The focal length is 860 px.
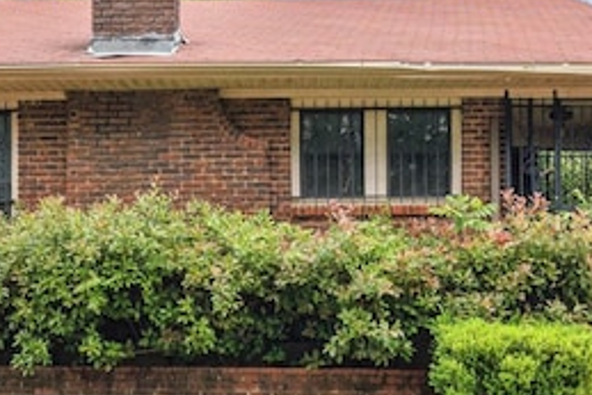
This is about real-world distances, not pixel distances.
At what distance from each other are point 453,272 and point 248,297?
1.64 m

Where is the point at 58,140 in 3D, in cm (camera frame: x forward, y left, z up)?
(918, 253, 60)

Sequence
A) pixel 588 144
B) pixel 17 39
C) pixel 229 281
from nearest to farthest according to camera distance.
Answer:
pixel 229 281 < pixel 17 39 < pixel 588 144

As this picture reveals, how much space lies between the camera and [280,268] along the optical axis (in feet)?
21.7

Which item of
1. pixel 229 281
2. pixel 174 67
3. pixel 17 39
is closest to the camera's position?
pixel 229 281

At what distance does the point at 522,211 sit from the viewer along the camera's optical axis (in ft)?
23.1

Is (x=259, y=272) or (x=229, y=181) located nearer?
(x=259, y=272)

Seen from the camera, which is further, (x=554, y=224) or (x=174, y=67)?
(x=174, y=67)

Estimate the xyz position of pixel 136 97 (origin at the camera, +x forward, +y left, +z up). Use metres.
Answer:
(9.01, 1.67, 1.04)

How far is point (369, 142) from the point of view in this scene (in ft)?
30.1

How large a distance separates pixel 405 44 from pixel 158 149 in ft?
9.43

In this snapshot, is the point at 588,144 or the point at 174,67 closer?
the point at 174,67

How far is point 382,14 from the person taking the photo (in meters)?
11.3

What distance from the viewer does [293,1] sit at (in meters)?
12.4

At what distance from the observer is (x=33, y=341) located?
6522 millimetres

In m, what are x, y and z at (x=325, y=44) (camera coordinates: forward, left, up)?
(9.30, -0.32, 1.64)

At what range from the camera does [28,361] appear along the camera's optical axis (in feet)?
21.3

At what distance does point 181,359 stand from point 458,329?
2269 mm

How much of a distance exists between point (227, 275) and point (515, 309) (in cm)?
225

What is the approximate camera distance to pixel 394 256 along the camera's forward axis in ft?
21.5

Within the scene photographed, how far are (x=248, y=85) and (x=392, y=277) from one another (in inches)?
126

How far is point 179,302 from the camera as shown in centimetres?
666

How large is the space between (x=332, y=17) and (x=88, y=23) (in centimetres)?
308
